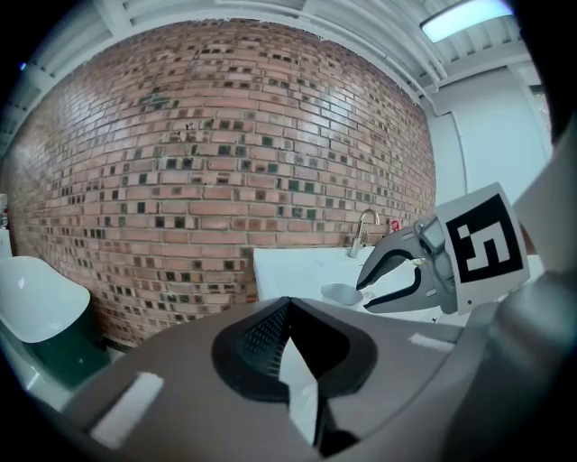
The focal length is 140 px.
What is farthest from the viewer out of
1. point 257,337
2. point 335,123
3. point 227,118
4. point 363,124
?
point 363,124

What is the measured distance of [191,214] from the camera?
480mm

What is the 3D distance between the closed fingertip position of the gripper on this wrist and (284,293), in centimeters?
26.1

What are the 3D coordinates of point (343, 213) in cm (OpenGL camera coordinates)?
(29.5, 9.1, -68.7)

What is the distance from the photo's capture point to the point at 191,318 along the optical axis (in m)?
0.53

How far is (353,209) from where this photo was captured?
70.4cm

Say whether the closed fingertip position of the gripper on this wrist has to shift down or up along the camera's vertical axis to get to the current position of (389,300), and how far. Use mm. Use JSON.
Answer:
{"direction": "down", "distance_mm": 33}

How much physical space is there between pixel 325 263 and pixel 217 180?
1.882ft

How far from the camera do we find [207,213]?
50.0cm

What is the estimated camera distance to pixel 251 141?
1.659 feet

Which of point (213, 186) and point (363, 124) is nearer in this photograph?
point (213, 186)

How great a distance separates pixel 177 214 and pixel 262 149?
0.45 metres

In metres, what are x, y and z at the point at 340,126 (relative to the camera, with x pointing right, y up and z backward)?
(0.285, 0.571, -0.613)

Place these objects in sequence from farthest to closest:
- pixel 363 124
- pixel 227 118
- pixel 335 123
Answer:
pixel 363 124 > pixel 335 123 > pixel 227 118

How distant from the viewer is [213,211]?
0.51 metres

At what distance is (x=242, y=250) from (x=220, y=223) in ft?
0.48

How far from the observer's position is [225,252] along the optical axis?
1.780 ft

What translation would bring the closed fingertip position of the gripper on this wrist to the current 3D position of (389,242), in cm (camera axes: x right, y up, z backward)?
(11.9, 3.9, -3.7)

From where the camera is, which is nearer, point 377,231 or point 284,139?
point 284,139

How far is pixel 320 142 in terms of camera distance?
0.59 m

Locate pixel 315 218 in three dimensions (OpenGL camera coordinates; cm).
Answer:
(13.3, 5.7, -64.3)

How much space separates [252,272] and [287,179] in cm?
44.2

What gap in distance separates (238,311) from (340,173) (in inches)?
28.89

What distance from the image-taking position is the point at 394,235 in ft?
0.47

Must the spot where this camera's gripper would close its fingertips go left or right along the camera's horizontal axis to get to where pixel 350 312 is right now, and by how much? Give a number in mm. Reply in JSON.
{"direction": "right", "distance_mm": 32}

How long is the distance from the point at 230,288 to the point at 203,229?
289mm
